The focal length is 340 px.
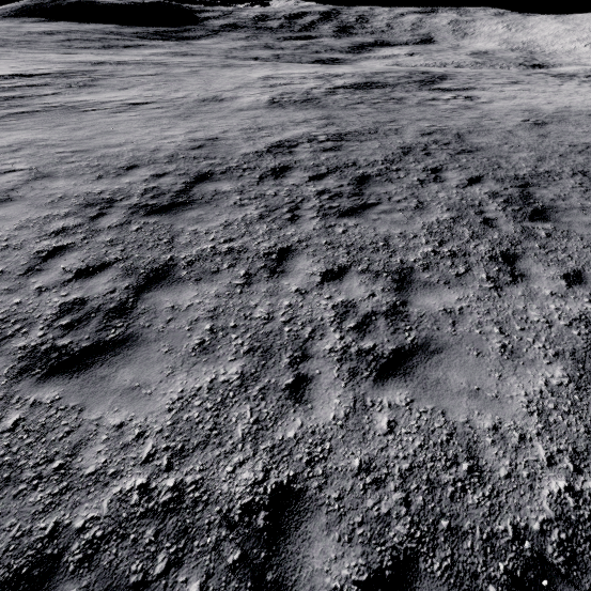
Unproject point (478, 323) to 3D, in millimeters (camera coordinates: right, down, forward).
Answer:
(2659, 410, 5073)

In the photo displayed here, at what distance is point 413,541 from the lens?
119 inches

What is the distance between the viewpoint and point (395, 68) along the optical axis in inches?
1313

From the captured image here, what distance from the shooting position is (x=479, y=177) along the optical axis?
363 inches

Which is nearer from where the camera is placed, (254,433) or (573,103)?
(254,433)

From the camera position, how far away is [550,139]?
39.8 ft

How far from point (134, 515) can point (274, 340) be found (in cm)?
244

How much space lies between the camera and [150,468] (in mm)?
3350

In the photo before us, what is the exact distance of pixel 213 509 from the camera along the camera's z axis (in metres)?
3.11

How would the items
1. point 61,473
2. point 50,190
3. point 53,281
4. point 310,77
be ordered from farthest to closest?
point 310,77 > point 50,190 > point 53,281 > point 61,473

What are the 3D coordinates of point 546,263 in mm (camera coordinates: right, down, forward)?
(4513, -571, 6311)

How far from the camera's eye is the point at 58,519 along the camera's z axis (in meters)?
3.00

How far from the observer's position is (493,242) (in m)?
6.80

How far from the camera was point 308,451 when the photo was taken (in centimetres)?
355

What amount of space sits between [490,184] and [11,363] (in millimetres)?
10455

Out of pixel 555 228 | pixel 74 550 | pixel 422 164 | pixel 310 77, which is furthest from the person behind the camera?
pixel 310 77

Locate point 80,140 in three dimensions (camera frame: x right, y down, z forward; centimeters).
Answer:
(-693, -498, 1086)

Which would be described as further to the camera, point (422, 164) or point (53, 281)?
point (422, 164)

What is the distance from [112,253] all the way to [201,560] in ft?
16.6

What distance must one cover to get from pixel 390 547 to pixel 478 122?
50.9 feet

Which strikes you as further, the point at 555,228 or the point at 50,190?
the point at 50,190

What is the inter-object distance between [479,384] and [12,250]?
7854mm

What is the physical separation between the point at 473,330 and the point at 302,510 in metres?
3.40
